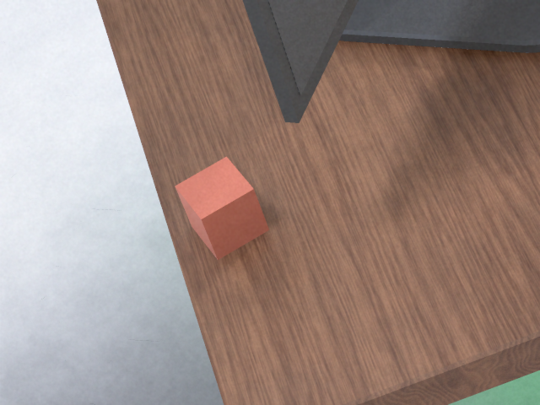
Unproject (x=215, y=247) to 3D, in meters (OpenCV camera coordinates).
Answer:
(-0.031, 0.026, 1.104)

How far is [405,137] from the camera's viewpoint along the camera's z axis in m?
1.139

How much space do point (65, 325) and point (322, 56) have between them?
1360 mm

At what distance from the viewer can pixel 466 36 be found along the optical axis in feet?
3.843

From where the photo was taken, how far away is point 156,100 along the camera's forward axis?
1.219 metres

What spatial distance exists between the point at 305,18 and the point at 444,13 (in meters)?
0.210

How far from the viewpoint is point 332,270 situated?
3.548 ft

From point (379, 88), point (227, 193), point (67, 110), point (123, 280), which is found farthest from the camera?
point (67, 110)

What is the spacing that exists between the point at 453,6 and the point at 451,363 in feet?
0.892

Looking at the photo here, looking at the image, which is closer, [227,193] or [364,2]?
[227,193]

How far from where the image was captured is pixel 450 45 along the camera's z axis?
1.178 meters

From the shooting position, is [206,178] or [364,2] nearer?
[206,178]

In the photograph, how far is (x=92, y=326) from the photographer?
91.64 inches

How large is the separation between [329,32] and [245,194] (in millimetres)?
114

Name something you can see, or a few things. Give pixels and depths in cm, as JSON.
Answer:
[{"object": "cube", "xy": [222, 207], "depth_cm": 108.9}]

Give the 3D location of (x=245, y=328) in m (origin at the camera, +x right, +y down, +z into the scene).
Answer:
(-0.014, 0.069, 1.068)

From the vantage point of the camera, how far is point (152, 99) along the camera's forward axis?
1222 millimetres

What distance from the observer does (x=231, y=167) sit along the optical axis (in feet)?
3.638
